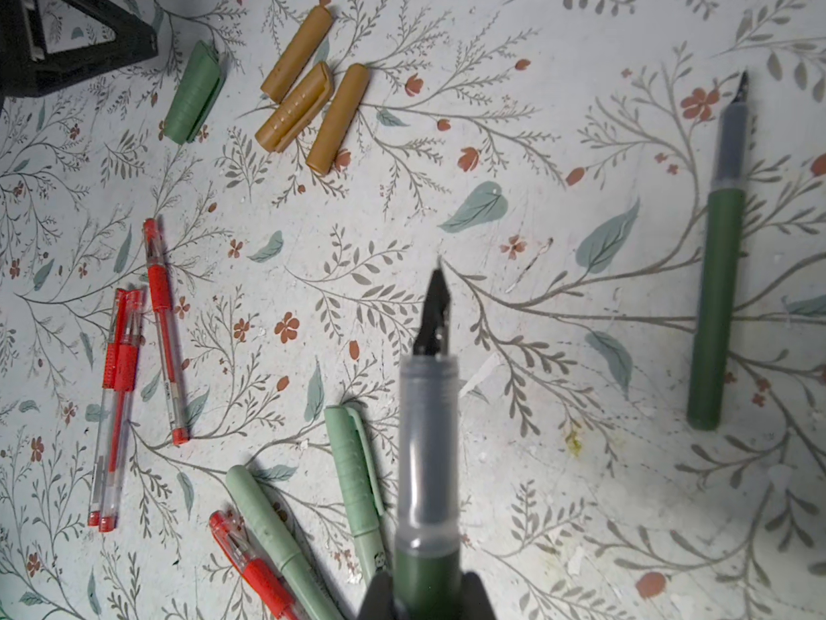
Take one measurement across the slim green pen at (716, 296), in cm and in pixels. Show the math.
Actual size ≈ 12.1 cm
Edges: (703, 429), (738, 86)
Apparent size = sqrt((738 - 703)^2 + (429 - 86)^2) = 345 px
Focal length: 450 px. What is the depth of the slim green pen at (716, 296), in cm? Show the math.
Distance = focal length * actual size / apparent size = 450 * 12.1 / 345 = 15.8 cm
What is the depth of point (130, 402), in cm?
30.4
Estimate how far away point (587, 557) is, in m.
0.172
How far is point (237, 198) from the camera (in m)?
0.288
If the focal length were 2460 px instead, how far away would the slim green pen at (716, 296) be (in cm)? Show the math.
Distance = focal length * actual size / apparent size = 2460 * 12.1 / 345 = 86.3 cm
